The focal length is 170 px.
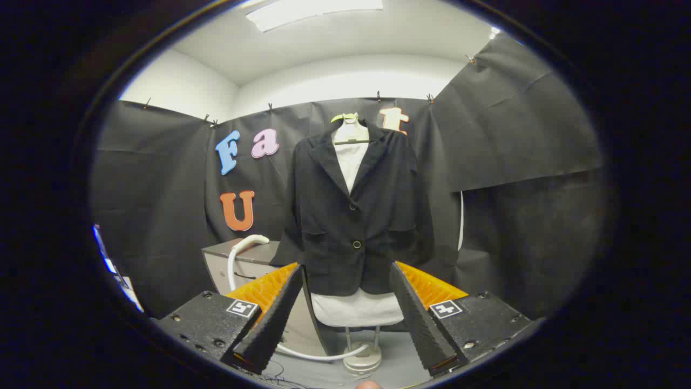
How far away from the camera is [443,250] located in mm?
932

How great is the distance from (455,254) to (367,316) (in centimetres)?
74.1

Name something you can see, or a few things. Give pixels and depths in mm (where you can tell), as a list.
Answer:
- bright light panel (313, 8)
- pale hanger (348, 121)
- white garment (351, 162): 554 mm
- white tube (230, 272): 494 mm
- white curve (318, 355)
- dark blazer (353, 216): 505 mm

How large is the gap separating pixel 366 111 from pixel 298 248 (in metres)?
1.035

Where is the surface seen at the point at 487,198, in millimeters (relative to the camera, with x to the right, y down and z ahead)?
(695, 3, 679)

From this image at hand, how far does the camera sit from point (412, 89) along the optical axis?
103.1 cm

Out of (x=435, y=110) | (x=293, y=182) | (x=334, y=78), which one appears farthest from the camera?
(x=334, y=78)

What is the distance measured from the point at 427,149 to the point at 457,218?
544mm

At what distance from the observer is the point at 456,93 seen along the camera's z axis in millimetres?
655

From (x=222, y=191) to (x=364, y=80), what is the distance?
145.2 cm

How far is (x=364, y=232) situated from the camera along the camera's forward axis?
49.4 cm

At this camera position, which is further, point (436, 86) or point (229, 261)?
point (436, 86)

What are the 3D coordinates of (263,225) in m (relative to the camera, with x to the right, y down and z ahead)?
(-0.560, 0.207, 1.004)

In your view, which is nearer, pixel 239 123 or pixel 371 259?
pixel 371 259

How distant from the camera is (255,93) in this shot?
1.182m

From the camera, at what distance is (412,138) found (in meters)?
1.039

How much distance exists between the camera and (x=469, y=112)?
1.985 ft

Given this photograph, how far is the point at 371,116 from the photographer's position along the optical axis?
103.5 centimetres
